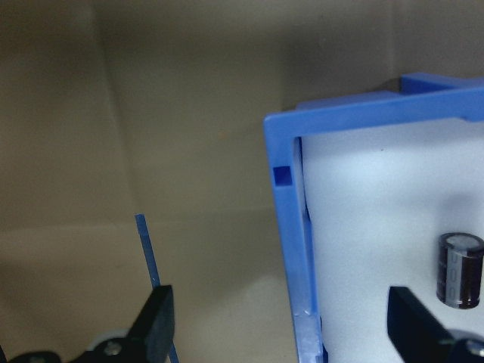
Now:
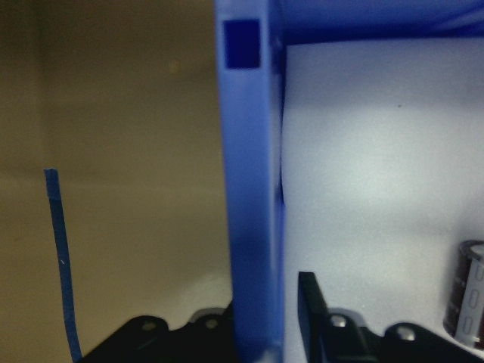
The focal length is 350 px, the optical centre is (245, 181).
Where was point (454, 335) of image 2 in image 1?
[445, 301]
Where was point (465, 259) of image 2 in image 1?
[443, 248]
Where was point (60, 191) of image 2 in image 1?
[148, 229]
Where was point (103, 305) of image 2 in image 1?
[186, 306]
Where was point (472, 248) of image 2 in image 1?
[447, 240]
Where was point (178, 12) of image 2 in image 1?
[220, 100]
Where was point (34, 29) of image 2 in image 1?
[119, 122]
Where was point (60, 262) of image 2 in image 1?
[152, 279]
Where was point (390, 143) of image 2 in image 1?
[380, 172]
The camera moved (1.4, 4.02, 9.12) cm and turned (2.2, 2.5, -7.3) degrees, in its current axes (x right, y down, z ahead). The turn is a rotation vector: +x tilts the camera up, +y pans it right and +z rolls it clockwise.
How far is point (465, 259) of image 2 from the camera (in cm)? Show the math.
In image 1: (443, 248)
Lens distortion: small
Without the rotation = (443, 248) rotated by (-2.2, -2.5, 7.3) degrees = (414, 284)
Shift in x = 414 − 465 = -51 px
Pixels from centre = 414 − 245 = 169 px
Depth = (focal length × move right − pixels from centre × move ahead) ÷ shift = (350 × 1.4 − 169 × 9.12) ÷ (-51) = (490 − 1541.28) ÷ (-51) = -1051.28 ÷ (-51) = 20.6 cm
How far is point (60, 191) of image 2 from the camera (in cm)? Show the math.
In image 1: (148, 229)
Lens distortion: small
Without the rotation = (148, 229) rotated by (-2.2, -2.5, 7.3) degrees = (124, 230)
Shift in x = 124 − 60 = 64 px
Pixels from centre = 124 − 245 = -121 px
Depth = (focal length × move right − pixels from centre × move ahead) ÷ shift = (350 × 1.4 − (-121) × 9.12) ÷ 64 = (490 − (-1103.52)) ÷ 64 = 1593.52 ÷ 64 = 24.9 cm
